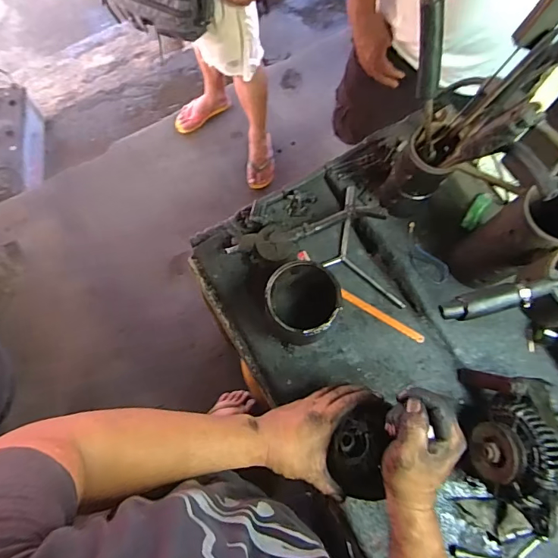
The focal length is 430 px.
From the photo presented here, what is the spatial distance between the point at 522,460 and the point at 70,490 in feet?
1.729

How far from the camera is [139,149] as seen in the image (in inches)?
70.38

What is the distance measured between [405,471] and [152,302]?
4.279ft

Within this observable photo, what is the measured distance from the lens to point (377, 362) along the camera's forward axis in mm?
717

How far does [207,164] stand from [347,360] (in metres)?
1.269

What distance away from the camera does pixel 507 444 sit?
561mm

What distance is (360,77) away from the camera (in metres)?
1.151

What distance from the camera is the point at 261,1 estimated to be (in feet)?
7.220

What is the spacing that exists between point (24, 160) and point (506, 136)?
6.099ft

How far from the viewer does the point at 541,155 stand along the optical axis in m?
0.704

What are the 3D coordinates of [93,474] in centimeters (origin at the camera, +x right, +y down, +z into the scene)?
(-17.3, 18.2, 40.0)

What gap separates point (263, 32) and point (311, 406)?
7.397 feet

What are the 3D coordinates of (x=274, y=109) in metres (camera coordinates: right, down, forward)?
(-0.019, -0.755, 1.913)

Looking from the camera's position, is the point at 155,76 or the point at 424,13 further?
the point at 155,76

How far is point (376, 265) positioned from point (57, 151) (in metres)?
1.861

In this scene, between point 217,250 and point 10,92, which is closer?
point 217,250

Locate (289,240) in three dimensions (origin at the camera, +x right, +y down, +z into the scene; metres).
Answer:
(0.017, -0.064, 0.713)

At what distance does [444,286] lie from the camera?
73.3 centimetres

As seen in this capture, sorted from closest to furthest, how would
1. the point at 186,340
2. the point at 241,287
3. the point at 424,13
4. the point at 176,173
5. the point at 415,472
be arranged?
1. the point at 415,472
2. the point at 424,13
3. the point at 241,287
4. the point at 186,340
5. the point at 176,173

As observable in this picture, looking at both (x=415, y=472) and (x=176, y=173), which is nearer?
(x=415, y=472)

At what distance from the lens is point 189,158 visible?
69.70 inches

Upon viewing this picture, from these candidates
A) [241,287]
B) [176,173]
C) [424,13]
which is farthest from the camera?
[176,173]

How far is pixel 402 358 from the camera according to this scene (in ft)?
2.344
